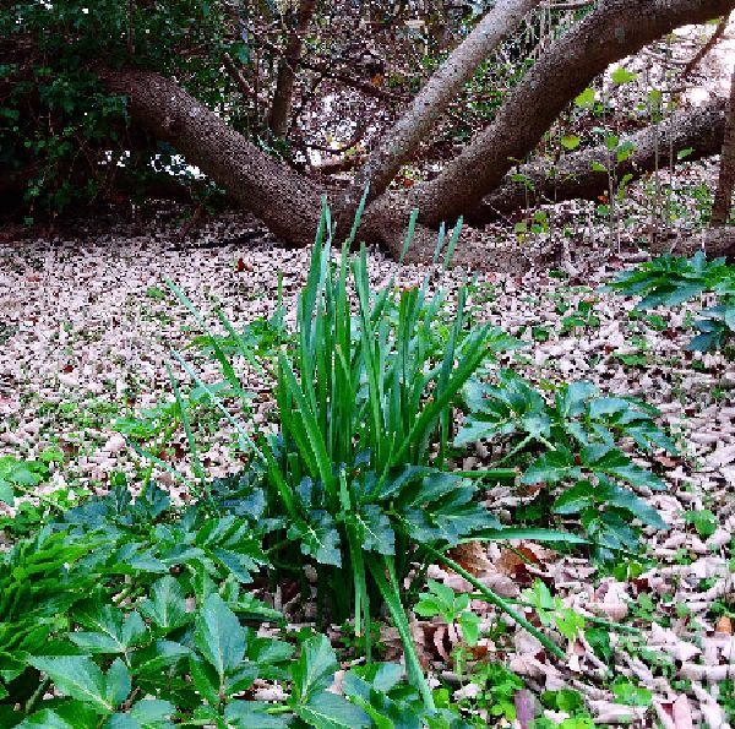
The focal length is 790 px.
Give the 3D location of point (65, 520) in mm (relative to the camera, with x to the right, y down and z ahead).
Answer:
(-604, 311, 1583)

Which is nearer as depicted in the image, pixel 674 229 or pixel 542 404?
pixel 542 404

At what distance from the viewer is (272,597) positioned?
167 cm

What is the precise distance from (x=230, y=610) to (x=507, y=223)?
3886 mm

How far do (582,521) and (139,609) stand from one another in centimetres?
91

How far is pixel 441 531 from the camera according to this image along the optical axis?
4.77 ft

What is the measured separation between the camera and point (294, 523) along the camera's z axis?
1.48 meters

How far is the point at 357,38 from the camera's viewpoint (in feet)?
19.9

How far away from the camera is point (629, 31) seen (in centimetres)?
364

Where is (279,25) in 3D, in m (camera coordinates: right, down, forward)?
(-0.64, -2.47, 5.75)

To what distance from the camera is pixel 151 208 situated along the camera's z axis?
5523 millimetres

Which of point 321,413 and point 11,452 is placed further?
point 11,452

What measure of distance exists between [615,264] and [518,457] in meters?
1.87

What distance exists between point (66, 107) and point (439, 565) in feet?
13.1

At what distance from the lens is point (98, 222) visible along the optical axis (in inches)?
212

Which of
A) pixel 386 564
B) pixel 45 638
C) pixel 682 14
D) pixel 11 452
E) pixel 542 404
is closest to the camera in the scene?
pixel 45 638

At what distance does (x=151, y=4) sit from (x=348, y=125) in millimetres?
1806

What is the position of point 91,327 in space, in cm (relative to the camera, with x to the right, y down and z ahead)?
(-127, -17, 365)

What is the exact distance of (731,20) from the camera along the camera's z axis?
199 inches

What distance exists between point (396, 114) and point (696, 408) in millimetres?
4401

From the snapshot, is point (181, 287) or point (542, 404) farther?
point (181, 287)

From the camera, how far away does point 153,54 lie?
5004 mm

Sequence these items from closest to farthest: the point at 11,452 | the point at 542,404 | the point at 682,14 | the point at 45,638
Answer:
the point at 45,638 → the point at 542,404 → the point at 11,452 → the point at 682,14
